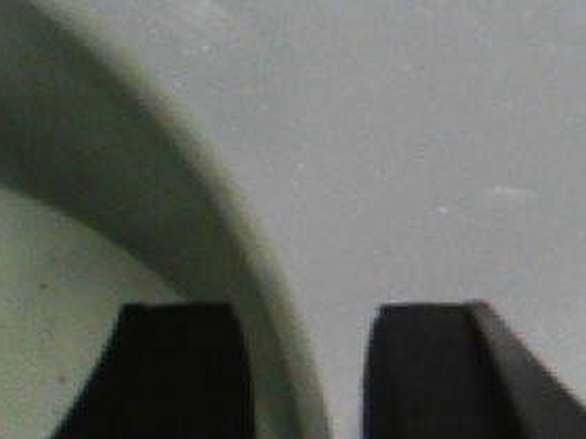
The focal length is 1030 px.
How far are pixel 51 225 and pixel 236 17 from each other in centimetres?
4.2

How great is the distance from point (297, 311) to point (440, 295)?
0.022 metres

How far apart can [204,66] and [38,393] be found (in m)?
0.055

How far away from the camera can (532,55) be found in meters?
0.153

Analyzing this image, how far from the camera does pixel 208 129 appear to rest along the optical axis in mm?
157

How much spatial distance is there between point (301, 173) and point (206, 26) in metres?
0.027

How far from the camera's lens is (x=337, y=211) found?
0.520 ft

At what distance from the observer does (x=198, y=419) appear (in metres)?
0.093

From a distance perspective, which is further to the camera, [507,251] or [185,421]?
[507,251]

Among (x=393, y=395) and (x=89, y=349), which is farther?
(x=89, y=349)

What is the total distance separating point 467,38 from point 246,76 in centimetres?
3.4

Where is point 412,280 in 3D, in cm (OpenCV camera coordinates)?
(1.8, 0.9, 15.9)

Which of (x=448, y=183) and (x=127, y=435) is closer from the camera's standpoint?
(x=127, y=435)

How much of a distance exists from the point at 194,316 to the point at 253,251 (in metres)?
0.049

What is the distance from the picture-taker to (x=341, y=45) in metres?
0.155

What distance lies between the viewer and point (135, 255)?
155 millimetres

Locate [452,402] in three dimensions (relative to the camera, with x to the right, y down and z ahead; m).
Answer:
(0.015, 0.017, 0.098)

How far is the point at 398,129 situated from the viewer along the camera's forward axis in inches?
6.15

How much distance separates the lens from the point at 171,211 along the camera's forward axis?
6.07 inches

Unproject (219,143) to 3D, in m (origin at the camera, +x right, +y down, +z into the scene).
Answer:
(-0.011, -0.012, 0.158)

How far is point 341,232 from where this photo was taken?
0.159m
